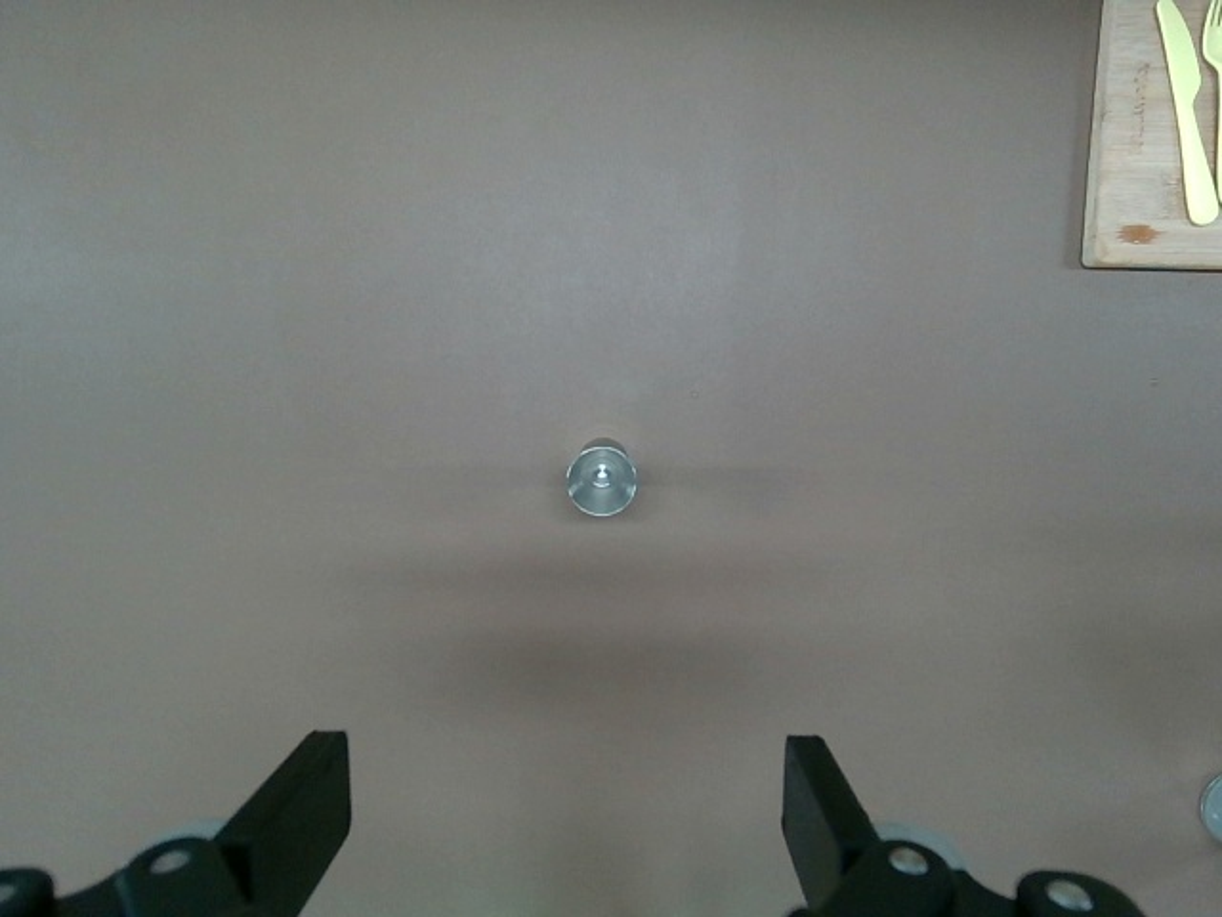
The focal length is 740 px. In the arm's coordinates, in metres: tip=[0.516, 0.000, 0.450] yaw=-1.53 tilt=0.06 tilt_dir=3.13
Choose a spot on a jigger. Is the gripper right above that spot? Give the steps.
Jigger: pixel (600, 482)
Spot straight below the gripper: (607, 463)
Offset right in the picture ~ -0.006 m
Offset up in the picture ~ -0.015 m
Picture right, in the arm's axes = (cos(yaw), sin(yaw)) = (cos(-1.53), sin(-1.53)) = (0.041, -0.999)
Picture up, in the arm's axes = (-sin(yaw), cos(yaw)) = (0.999, 0.041)
Move = offset right * picture right + offset up * picture up = -0.006 * (0.041, -0.999) + (-0.015) * (0.999, 0.041) = (-0.015, 0.005) m
Goal = tip + move = (0.516, 0.000) + (-0.015, 0.005) = (0.501, 0.005) m
Length of the move = sqrt((-0.015)**2 + 0.005**2) = 0.016 m
Lined up (within 0.02 m)? 0.016 < 0.02, so yes
